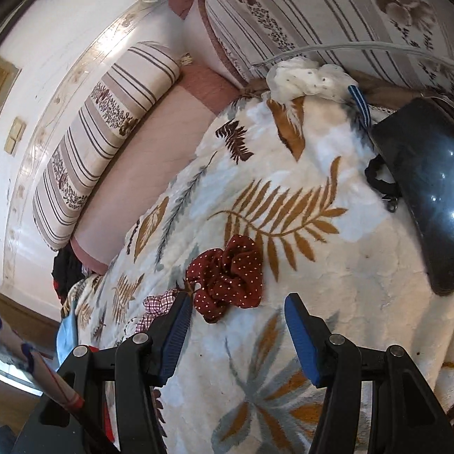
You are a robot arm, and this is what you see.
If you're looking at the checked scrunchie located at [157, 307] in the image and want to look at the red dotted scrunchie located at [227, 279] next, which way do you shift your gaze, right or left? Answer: Right
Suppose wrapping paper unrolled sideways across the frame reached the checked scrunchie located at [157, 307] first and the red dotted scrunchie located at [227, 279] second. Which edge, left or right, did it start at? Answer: Left
